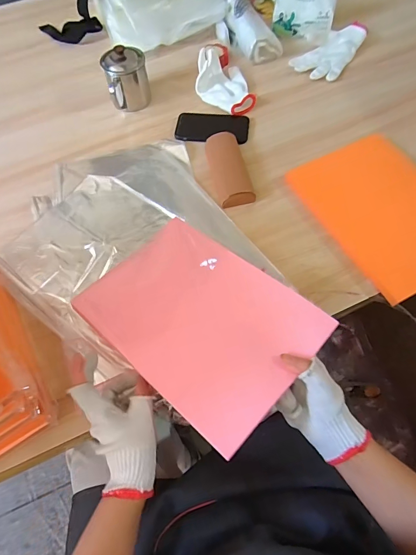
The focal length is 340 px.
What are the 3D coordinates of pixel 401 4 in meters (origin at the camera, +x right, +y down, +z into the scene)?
(0.532, -0.753, 0.942)

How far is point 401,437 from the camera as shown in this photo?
3.642ft

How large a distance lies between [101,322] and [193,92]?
59.3 centimetres

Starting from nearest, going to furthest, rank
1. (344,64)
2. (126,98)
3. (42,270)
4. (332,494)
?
(332,494)
(42,270)
(126,98)
(344,64)

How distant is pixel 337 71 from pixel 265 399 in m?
0.80

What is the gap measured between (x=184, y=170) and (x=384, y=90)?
0.52 m

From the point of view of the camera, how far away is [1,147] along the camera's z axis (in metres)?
0.72

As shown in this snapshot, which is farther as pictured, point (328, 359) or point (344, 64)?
point (328, 359)

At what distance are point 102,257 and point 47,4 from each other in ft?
3.05

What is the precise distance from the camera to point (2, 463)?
0.42 m

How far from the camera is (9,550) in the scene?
102.2 centimetres

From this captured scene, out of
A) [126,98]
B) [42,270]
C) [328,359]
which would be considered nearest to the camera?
[42,270]

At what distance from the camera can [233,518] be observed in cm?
44.9

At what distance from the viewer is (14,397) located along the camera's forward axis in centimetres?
35.7

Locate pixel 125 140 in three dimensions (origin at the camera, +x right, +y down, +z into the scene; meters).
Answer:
(-0.174, -0.291, 0.726)

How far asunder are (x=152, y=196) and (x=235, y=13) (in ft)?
1.87

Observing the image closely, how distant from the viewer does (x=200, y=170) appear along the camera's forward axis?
66.5cm

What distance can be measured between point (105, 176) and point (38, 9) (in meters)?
0.72

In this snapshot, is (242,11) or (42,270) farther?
(242,11)

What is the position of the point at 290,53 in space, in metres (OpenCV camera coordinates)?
(0.208, -0.569, 0.867)

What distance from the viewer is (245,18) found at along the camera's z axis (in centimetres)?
82.2

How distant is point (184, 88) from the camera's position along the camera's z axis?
2.612 ft

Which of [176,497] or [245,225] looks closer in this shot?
[176,497]
